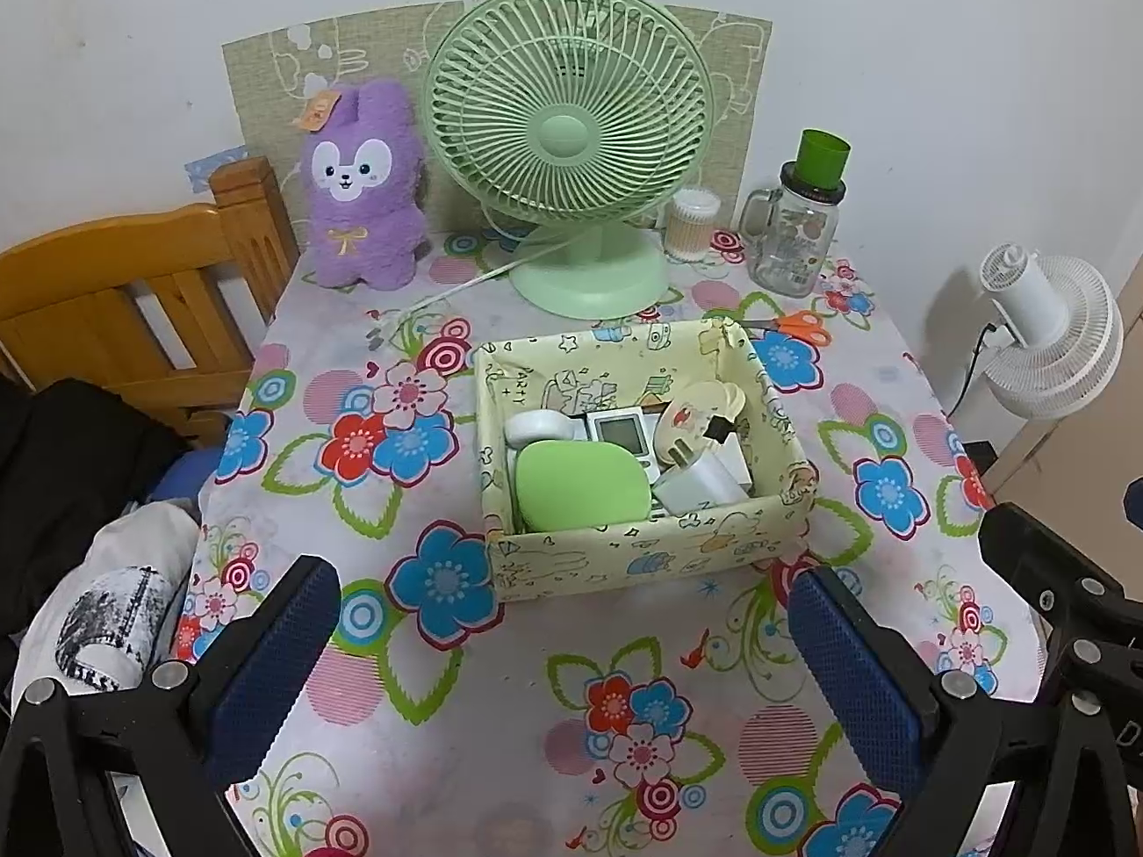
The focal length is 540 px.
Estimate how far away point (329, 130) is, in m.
0.46
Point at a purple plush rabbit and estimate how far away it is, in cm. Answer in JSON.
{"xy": [362, 160], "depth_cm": 47.1}
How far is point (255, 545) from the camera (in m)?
0.36
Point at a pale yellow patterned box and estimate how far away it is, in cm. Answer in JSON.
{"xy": [625, 366], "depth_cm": 39.6}
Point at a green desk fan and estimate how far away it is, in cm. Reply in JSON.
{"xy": [566, 97], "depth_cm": 32.1}
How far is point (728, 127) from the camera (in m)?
0.55
